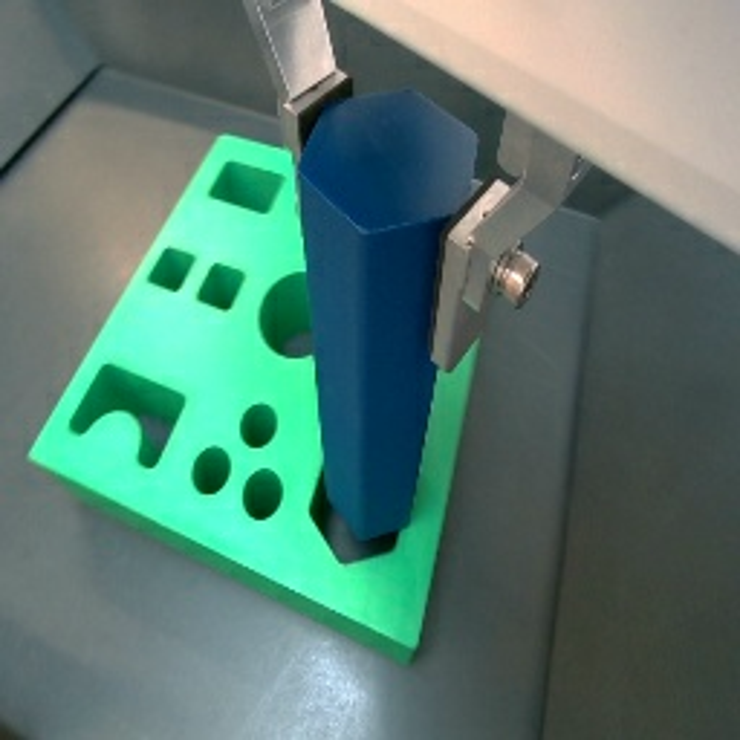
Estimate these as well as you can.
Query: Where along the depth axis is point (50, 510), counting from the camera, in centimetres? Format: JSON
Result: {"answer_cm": 29.2}
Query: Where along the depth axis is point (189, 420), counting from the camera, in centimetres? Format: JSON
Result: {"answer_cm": 26.1}
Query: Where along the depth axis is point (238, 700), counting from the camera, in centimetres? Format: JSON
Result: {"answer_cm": 24.6}
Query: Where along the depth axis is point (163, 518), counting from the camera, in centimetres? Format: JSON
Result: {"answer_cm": 23.8}
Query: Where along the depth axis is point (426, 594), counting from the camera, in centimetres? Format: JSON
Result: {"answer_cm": 22.2}
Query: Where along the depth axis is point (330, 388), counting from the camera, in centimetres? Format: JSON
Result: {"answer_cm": 16.8}
